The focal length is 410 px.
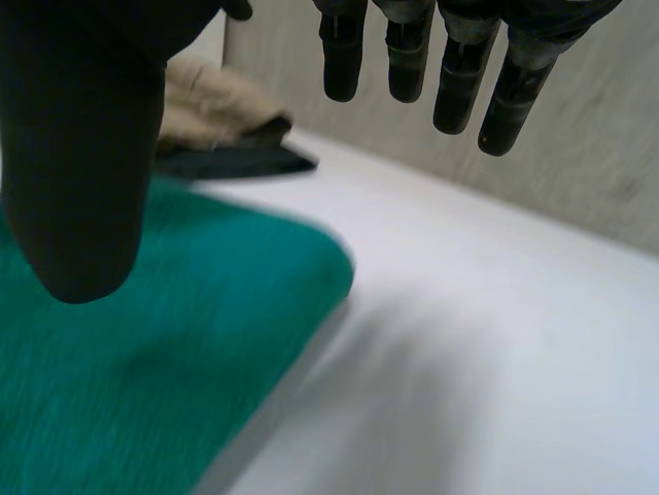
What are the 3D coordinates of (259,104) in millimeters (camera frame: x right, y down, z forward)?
(-85, -180, 523)

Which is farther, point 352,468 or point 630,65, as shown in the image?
point 630,65

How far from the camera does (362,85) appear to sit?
0.710 metres

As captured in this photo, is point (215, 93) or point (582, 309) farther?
point (215, 93)

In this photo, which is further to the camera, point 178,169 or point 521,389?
point 178,169

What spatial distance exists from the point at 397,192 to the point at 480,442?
1.270 feet

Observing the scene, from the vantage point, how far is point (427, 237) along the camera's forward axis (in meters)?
0.413

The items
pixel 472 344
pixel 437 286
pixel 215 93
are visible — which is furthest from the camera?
pixel 215 93

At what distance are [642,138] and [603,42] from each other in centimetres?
12.9

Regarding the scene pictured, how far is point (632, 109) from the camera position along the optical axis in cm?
50.0

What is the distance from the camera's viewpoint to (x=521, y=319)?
304mm

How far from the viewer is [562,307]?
334 mm

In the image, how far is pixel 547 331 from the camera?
295 mm

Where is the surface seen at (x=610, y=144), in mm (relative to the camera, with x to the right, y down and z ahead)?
(369, -129, 522)

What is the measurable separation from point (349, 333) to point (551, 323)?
6.62 inches

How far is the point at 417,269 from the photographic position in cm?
34.2

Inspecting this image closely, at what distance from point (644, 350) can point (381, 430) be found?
238 millimetres

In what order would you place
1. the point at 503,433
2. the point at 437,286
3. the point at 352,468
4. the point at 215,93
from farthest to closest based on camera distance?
the point at 215,93 > the point at 437,286 > the point at 503,433 > the point at 352,468

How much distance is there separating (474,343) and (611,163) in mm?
420

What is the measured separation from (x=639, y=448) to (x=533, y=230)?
0.346 metres

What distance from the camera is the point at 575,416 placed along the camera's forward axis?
22.2 centimetres

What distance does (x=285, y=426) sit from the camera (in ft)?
0.594

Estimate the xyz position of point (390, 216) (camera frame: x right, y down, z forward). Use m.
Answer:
(0.071, -0.031, 0.449)
